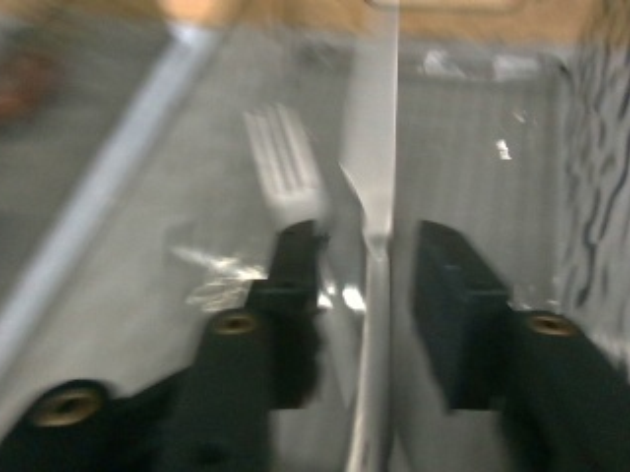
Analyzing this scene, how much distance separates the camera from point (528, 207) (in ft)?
0.636

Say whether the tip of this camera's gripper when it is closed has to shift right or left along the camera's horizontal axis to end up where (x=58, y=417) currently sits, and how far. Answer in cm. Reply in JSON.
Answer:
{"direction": "left", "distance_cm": 4.6}

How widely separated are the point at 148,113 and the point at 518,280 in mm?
223

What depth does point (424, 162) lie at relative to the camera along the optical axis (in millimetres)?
214

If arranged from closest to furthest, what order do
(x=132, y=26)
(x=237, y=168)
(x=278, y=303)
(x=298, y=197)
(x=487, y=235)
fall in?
(x=278, y=303) < (x=487, y=235) < (x=298, y=197) < (x=237, y=168) < (x=132, y=26)

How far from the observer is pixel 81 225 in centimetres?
22.3

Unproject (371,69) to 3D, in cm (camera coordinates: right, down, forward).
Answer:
(3.3, -9.8, 25.2)

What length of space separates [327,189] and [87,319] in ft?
0.415

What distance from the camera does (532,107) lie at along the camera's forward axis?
22.4 cm

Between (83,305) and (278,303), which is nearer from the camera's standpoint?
(278,303)

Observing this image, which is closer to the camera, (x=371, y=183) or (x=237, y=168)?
(x=371, y=183)

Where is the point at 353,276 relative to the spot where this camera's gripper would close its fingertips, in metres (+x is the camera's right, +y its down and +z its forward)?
(0.006, 0.011, 0.076)

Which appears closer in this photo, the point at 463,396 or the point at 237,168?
the point at 463,396

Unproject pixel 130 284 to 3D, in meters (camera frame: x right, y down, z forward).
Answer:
(-0.086, 0.023, 0.203)

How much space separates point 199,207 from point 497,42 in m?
0.194

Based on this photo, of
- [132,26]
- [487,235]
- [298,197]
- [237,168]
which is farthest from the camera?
[132,26]

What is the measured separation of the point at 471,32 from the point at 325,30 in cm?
8.7

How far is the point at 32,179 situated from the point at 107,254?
7.4 cm

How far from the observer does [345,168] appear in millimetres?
218

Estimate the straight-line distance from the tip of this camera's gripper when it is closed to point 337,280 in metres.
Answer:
0.077

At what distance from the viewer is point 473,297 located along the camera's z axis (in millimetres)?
74

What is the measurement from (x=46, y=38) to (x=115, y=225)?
0.616ft

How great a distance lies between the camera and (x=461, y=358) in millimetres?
77

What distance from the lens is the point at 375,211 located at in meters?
0.201

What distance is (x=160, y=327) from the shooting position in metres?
0.189

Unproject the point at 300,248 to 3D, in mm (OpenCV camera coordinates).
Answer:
(-3, 3, 94)

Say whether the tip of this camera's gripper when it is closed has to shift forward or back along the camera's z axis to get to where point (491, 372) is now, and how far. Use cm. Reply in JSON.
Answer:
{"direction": "back", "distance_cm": 3.5}
